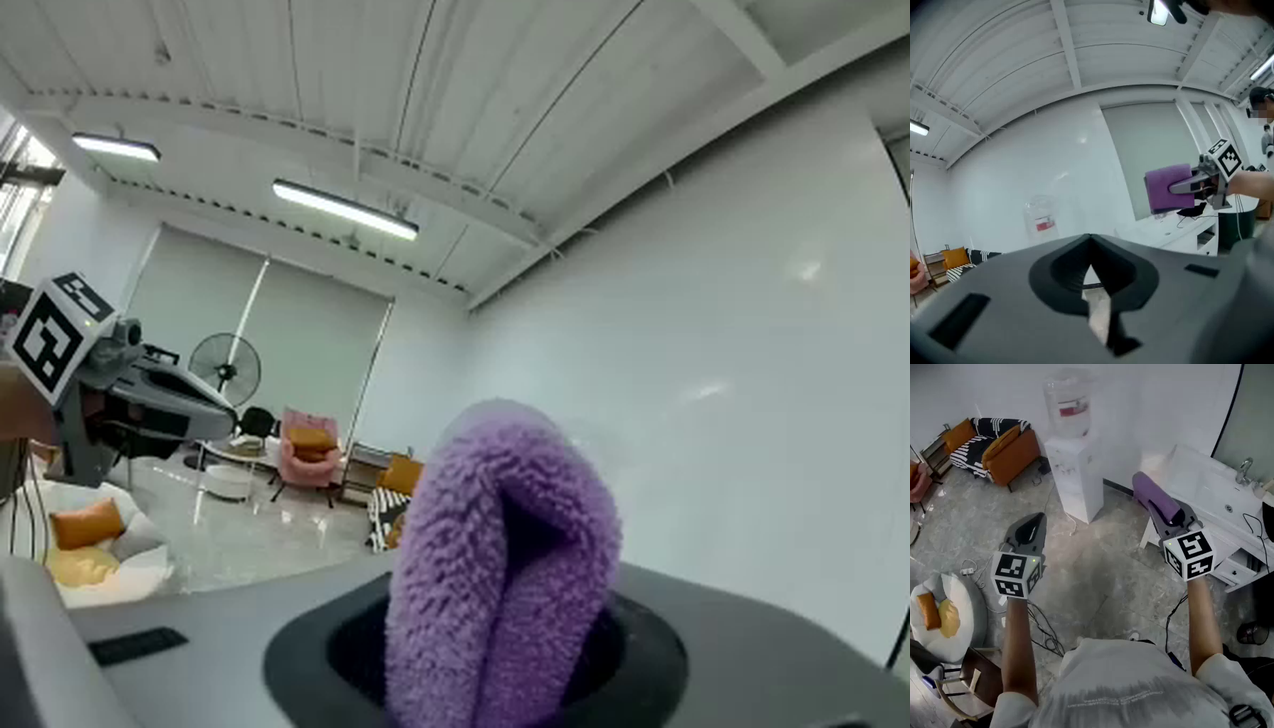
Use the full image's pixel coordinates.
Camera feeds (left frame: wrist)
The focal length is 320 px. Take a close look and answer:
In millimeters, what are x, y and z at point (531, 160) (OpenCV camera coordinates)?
(456, -1305, 1840)

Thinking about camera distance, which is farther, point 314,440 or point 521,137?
point 314,440

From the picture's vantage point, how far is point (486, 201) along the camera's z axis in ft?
7.69

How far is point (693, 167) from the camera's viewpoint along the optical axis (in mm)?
1243

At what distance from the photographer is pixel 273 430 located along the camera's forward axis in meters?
3.71

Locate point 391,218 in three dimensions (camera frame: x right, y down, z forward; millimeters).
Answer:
(-491, -1103, 2350)

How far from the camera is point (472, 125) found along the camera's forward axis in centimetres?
171.5

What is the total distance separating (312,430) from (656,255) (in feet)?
11.48

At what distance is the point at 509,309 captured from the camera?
10.455 ft

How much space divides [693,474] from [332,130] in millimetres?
2885

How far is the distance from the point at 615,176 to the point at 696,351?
1.25 m

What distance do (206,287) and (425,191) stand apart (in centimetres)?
327.8

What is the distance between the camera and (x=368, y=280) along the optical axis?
159.48 inches

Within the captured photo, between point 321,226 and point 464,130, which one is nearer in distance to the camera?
point 464,130

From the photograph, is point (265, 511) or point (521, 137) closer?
point (521, 137)

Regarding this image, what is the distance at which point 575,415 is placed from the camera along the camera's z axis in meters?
1.63

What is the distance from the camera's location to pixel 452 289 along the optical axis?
4285 mm
